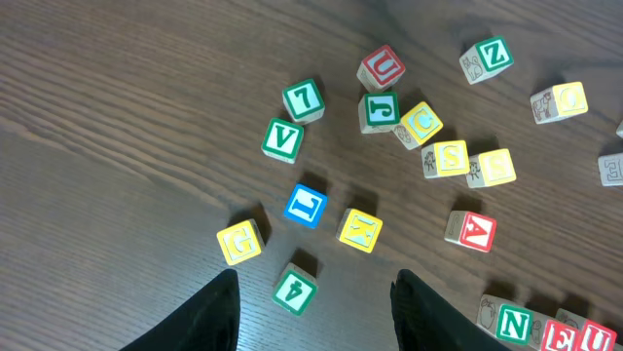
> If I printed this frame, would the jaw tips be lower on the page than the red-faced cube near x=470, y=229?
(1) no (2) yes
(2)
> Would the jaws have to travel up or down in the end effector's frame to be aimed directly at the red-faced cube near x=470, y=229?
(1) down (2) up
(1)
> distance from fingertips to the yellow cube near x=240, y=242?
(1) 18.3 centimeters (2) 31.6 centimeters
(1)
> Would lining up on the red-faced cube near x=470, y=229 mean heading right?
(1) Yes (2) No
(1)
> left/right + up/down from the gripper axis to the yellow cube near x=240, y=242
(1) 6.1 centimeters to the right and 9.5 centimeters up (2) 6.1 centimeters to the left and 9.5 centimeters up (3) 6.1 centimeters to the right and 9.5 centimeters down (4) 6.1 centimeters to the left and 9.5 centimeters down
(4)
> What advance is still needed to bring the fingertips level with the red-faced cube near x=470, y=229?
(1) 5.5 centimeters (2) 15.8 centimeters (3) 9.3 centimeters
(2)
